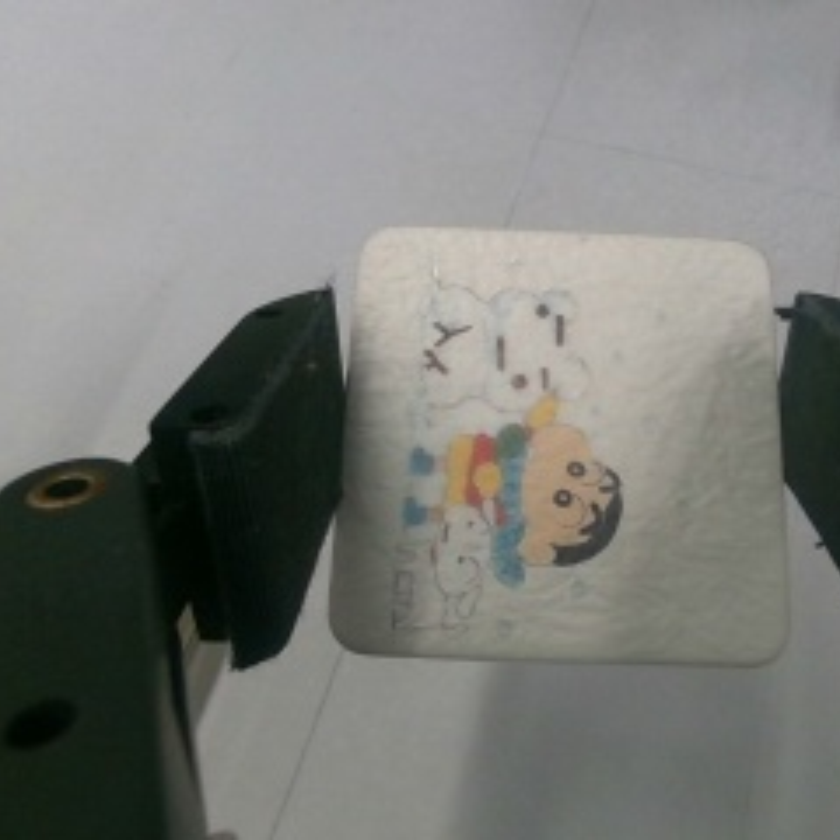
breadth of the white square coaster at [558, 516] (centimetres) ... 5.3
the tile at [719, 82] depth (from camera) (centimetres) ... 23.7
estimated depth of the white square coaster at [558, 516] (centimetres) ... 9.1
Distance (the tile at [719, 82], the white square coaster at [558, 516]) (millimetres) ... 197
